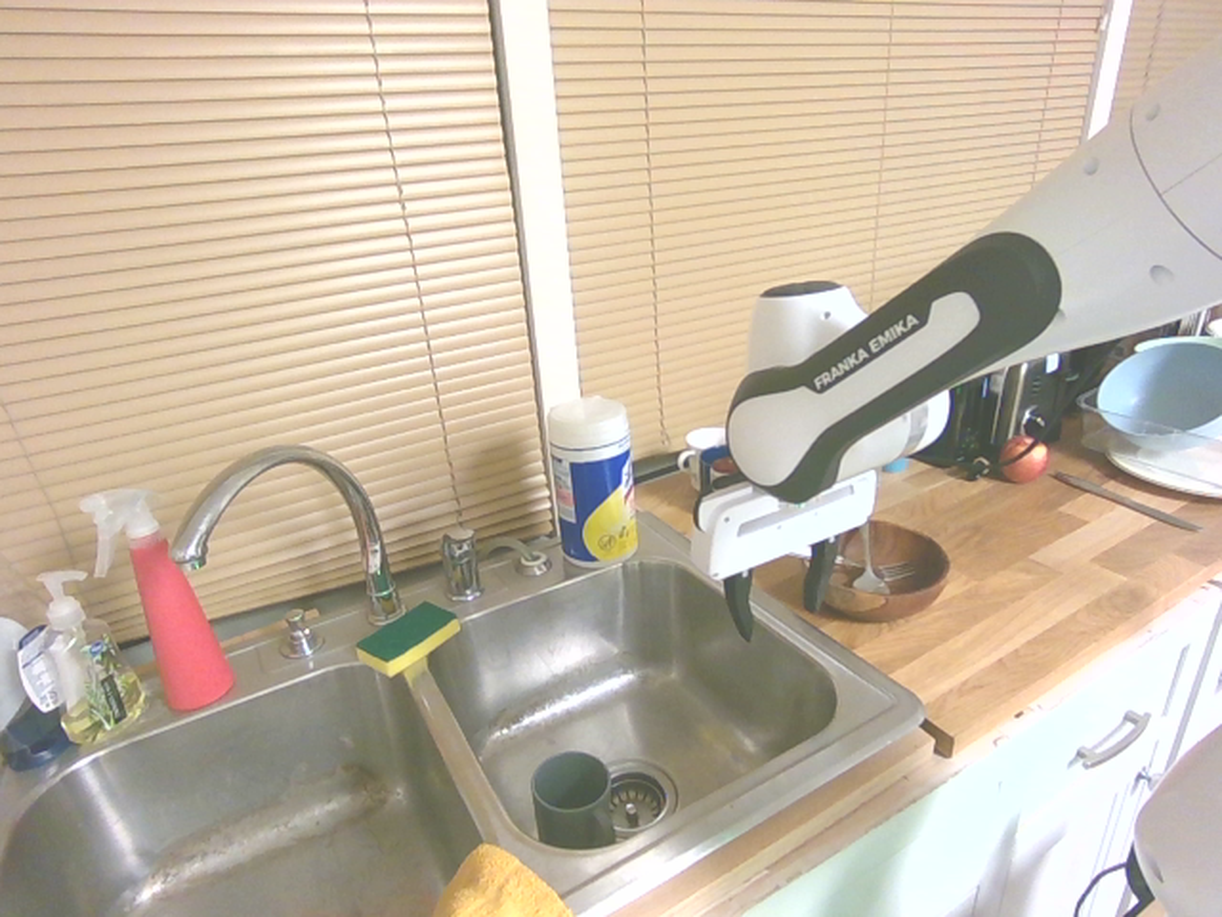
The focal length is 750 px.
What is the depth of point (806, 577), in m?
0.793
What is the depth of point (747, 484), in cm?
68.7
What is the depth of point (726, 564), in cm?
69.3
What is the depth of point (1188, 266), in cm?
36.0
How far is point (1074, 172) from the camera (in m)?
0.390
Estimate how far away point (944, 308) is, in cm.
41.9
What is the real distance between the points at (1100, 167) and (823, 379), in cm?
18.1
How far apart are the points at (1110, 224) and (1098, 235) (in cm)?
0.7
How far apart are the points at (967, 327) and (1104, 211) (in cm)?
8.1
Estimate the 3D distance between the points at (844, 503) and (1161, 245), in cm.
40.4
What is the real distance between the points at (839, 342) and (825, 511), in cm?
28.4
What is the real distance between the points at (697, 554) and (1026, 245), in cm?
39.0
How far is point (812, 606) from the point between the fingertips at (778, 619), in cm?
4.1
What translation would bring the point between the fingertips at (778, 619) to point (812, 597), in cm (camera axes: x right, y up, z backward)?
3.7, 2.3, -0.5
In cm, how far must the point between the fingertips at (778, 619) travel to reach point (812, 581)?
5.3
